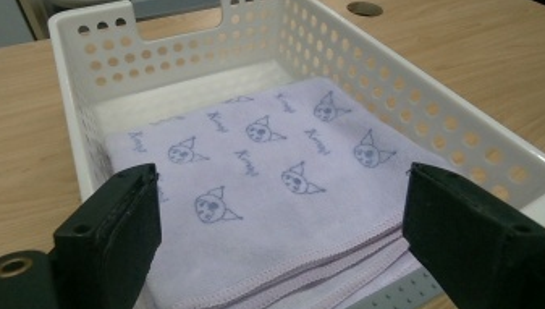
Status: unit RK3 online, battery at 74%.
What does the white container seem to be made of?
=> It seems to be made of plastic.
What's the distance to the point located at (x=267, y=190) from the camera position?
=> About 8.7 inches
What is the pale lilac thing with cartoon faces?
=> A folded cloth
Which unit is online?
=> The unit online is RK3.
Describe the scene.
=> A white plastic basket with holes in its sides sits on a light wood-grain surface. Inside it lies a folded pale lilac cloth printed with cartoon faces and lettering. Two dark gripper fingers reach in from the left and right edges.
